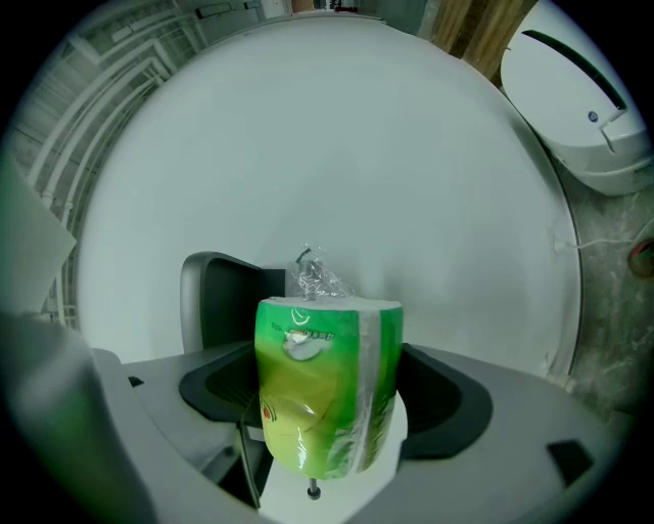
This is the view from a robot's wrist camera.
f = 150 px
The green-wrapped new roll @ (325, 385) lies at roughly five centimetres from the camera.
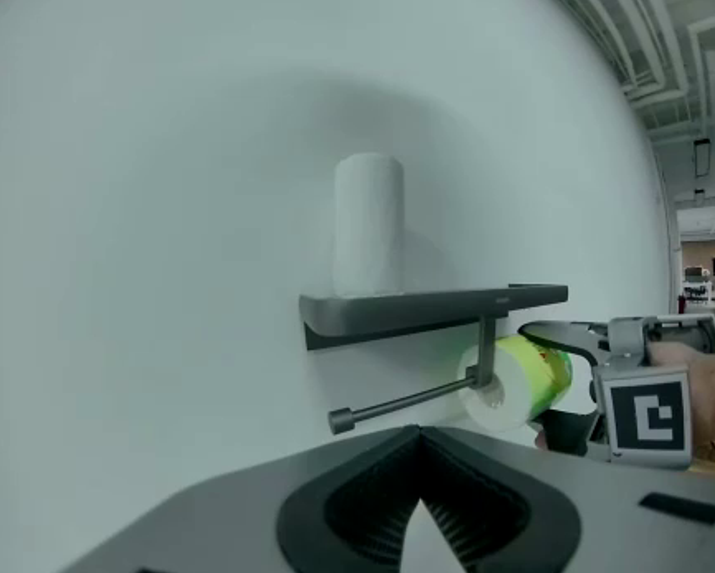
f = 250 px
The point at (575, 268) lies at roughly thirty-nine centimetres from the camera.
